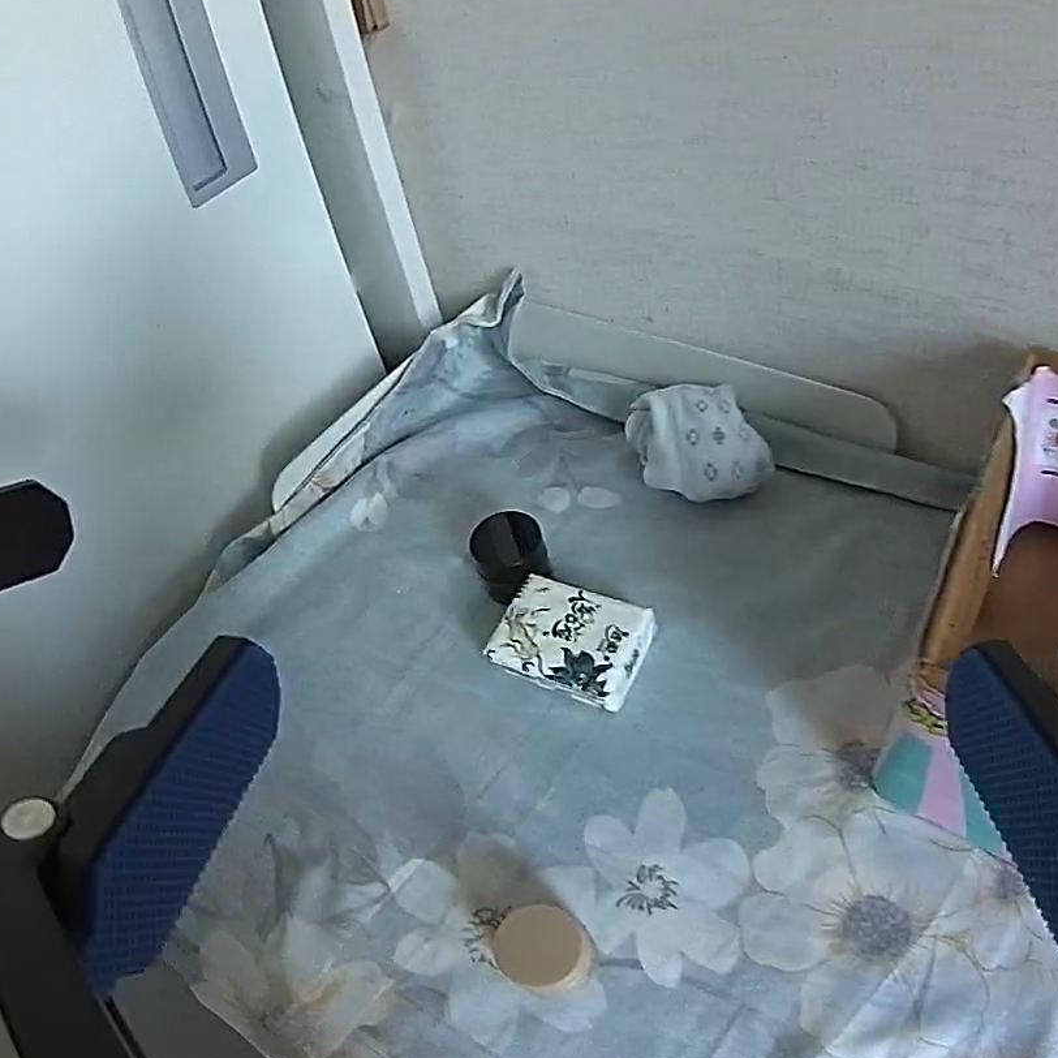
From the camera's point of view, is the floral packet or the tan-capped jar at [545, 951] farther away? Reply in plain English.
The floral packet is further away.
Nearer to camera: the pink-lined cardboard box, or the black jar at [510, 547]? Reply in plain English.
The pink-lined cardboard box is nearer.
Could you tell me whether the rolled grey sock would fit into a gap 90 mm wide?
yes
